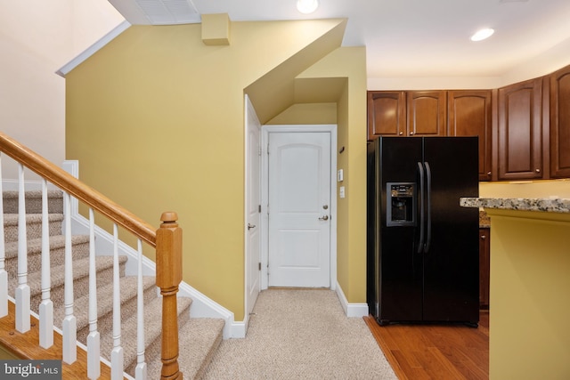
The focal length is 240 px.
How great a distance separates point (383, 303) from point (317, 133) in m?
2.03

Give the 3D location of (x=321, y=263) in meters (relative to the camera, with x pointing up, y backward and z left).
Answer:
(-0.95, -3.12, -0.48)

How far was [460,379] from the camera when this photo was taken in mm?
1589

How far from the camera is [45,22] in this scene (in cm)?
229

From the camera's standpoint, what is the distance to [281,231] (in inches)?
124

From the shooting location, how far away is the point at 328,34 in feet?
6.75

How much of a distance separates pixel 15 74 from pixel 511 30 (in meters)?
4.33

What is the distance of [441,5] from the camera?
1856mm

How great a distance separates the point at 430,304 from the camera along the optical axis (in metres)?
2.20

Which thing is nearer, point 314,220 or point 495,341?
point 495,341

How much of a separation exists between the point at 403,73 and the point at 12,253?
377cm

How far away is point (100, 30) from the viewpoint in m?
2.69

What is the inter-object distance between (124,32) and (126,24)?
0.22 ft

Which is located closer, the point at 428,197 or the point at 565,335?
the point at 565,335

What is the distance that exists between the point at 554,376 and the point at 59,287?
2272 mm

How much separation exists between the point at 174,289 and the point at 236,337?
3.96 ft

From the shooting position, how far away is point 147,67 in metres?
2.09

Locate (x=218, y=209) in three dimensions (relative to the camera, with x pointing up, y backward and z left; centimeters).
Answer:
(-17, -204, 56)

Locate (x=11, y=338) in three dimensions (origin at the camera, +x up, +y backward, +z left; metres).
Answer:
(-0.65, -1.06, 1.20)

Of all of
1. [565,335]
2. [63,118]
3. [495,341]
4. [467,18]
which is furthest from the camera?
[63,118]

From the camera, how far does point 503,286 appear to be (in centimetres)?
90

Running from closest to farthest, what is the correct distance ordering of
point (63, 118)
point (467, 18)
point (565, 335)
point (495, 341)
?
point (565, 335) < point (495, 341) < point (467, 18) < point (63, 118)

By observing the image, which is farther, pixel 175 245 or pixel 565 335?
pixel 175 245
